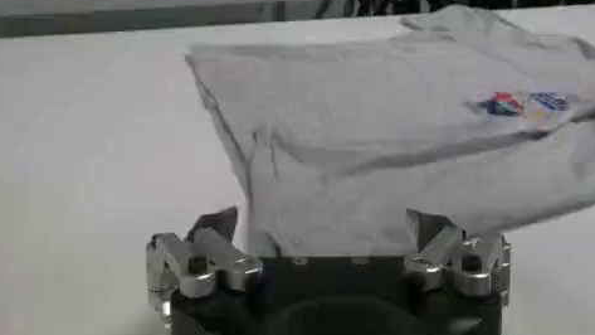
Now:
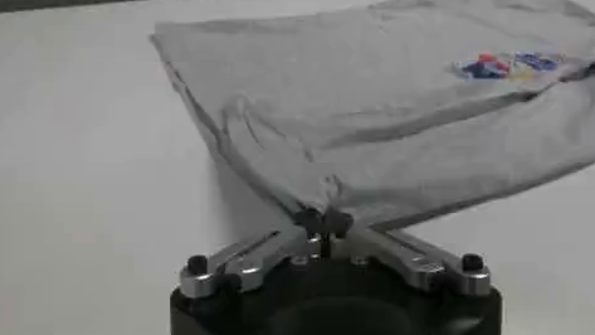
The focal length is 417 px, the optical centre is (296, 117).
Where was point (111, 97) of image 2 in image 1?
[143, 126]
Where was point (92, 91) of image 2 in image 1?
[125, 119]
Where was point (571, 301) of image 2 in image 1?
out of view
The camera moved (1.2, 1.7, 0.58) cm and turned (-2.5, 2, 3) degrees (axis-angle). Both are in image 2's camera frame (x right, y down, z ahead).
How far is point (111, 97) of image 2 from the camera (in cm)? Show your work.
In image 1: (143, 126)
Lens distortion: small
Corrected for the turn = (143, 126) rotated by (2.5, -2, -3) degrees = (127, 116)
Parallax in y = 116 − 97 = 19 px
Pixels from centre = 116 − 117 = -1 px
Depth = (focal length × move down − pixels from centre × move ahead) ÷ parallax = (417 × 1.7 − (-1) × 0.58) ÷ 19 = (708.9 − (-0.58)) ÷ 19 = 709.48 ÷ 19 = 37.3 cm
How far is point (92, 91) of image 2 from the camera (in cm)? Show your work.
In image 1: (125, 119)
Lens distortion: small
Corrected for the turn = (125, 119) rotated by (2.5, -2, -3) degrees = (108, 110)
Parallax in y = 110 − 91 = 19 px
Pixels from centre = 110 − 117 = -7 px
Depth = (focal length × move down − pixels from centre × move ahead) ÷ parallax = (417 × 1.7 − (-7) × 0.58) ÷ 19 = (708.9 − (-4.06)) ÷ 19 = 712.96 ÷ 19 = 37.5 cm
